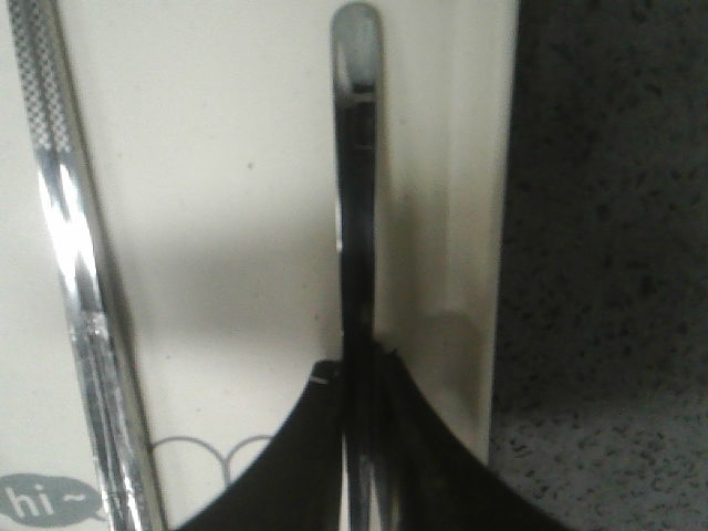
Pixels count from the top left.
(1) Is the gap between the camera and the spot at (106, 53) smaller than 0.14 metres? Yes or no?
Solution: Yes
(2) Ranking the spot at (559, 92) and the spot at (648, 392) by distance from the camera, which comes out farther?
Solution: The spot at (648, 392) is the more distant one.
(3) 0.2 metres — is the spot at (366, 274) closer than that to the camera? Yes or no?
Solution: Yes
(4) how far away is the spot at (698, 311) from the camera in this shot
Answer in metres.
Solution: It's 0.119 metres away.
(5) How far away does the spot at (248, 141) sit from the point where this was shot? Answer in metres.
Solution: Estimated at 0.110 metres.
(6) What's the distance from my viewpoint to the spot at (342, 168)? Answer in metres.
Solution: The spot at (342, 168) sits about 0.110 metres away.
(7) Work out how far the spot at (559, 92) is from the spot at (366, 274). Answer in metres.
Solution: Roughly 0.052 metres.
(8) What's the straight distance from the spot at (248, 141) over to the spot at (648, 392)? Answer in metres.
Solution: That's roughly 0.106 metres.
